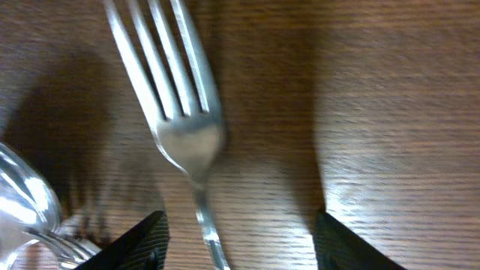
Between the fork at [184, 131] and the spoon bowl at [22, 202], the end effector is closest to the fork.
